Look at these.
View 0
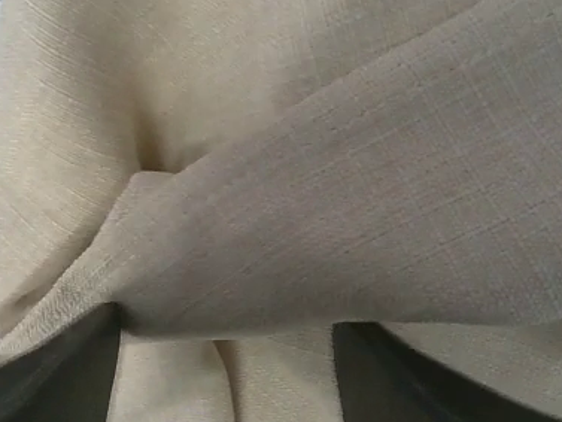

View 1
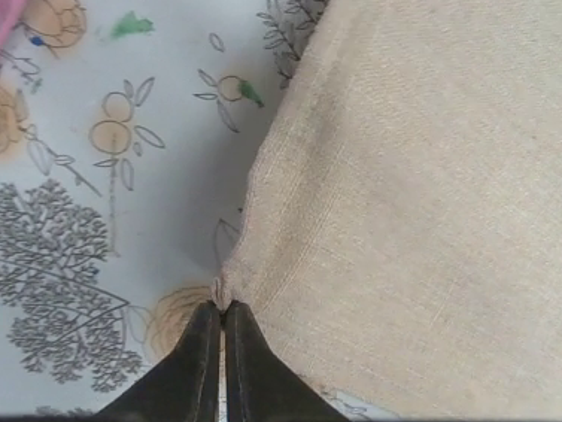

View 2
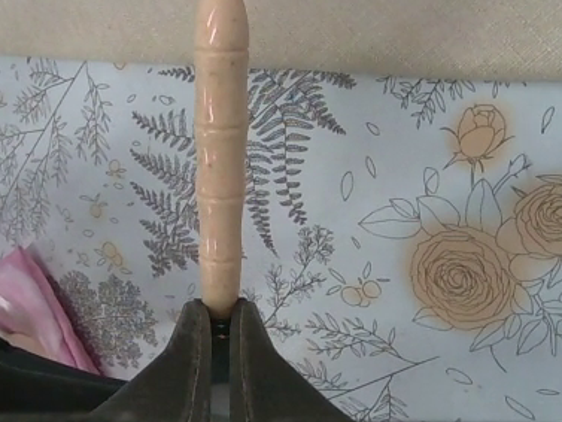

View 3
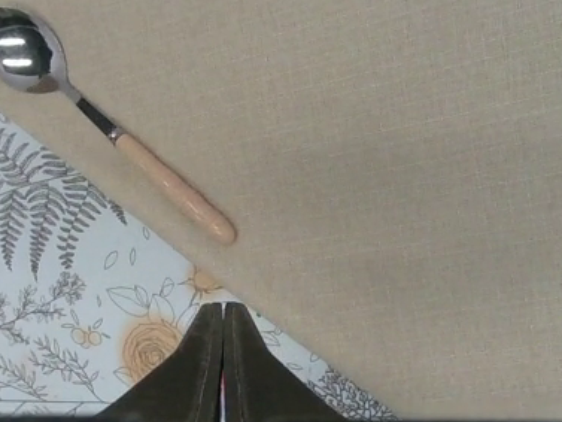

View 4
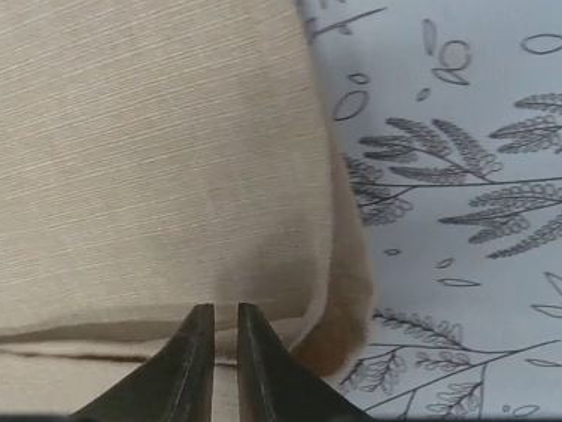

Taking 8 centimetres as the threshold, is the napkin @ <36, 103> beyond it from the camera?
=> Yep.
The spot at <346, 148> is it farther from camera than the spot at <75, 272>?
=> Nope.
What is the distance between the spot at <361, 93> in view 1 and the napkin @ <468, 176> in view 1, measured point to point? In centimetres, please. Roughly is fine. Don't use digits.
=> Five centimetres.
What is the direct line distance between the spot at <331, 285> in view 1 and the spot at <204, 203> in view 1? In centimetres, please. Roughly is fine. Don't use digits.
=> Five centimetres.
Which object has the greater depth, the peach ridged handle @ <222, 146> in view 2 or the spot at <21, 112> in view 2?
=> The spot at <21, 112> in view 2.
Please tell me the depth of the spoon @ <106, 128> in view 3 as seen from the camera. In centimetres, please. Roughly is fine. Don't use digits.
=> Twenty-nine centimetres.
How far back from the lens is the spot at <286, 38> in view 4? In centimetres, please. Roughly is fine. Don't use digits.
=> Thirteen centimetres.
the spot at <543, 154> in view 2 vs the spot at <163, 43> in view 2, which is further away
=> The spot at <163, 43> in view 2.
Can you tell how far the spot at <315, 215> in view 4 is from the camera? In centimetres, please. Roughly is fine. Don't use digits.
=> Fourteen centimetres.
